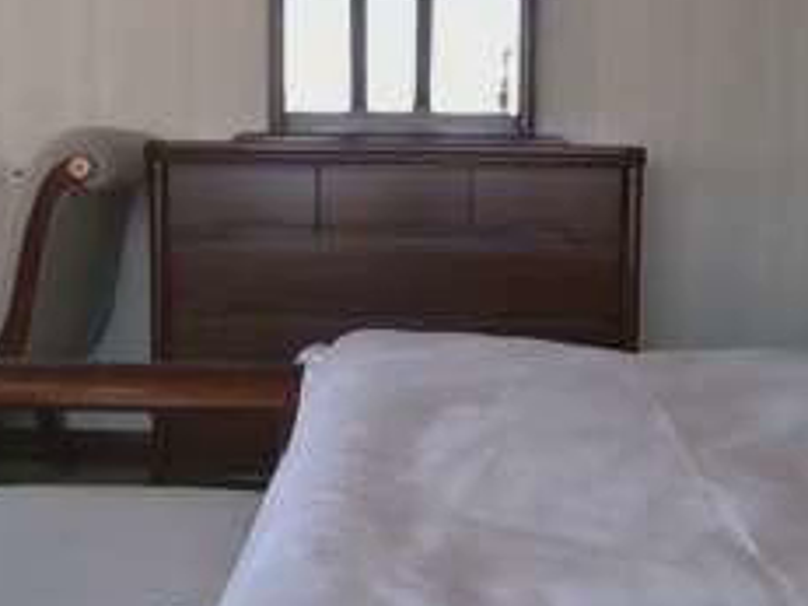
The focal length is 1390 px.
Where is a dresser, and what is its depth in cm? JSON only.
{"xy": [288, 239], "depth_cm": 323.7}
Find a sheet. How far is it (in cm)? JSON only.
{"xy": [529, 551], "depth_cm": 85.4}
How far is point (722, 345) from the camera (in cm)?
373.9
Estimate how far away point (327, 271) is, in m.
3.244
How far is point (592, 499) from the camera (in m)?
0.969
